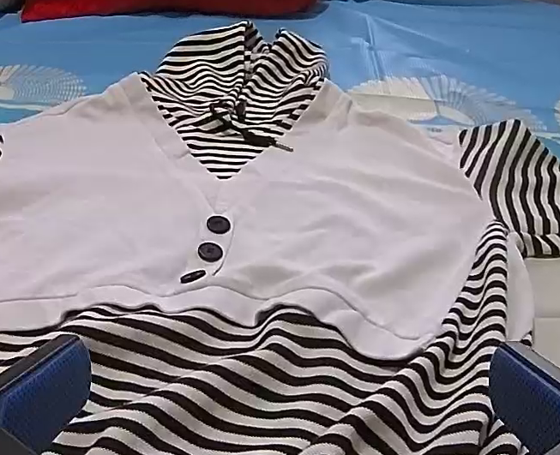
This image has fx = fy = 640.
Is distance camera to the spot at pixel (21, 236) smaller than 30 cm? (yes/no)
No
Estimate how far from the lens the spot at pixel (445, 389) is. (Unit: cm) Just the number.
38.2
depth from camera for the spot at pixel (336, 242)
(Unit: cm) Just the number.
52.8
